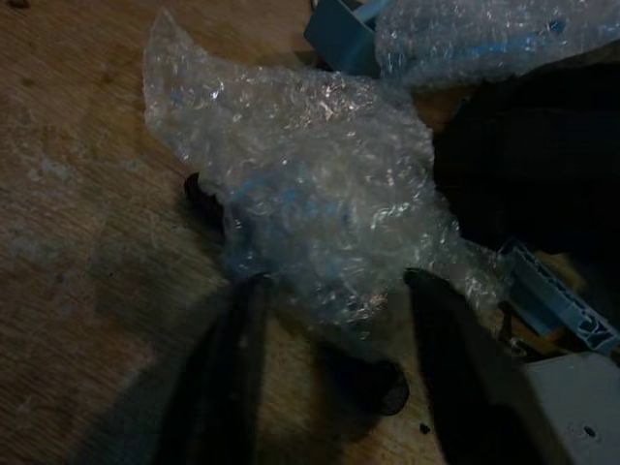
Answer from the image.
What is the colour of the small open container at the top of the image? Blue
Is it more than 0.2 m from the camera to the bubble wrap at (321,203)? No.
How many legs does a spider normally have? Eight legs
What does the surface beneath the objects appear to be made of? The surface appears to be made of wood or a wood-like material.
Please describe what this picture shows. A dimly lit, worn brown surface holds a dark object partly covered by crumpled translucent packaging, with two dark gripper fingers in the foreground and assorted blue, black and white items along the right side.
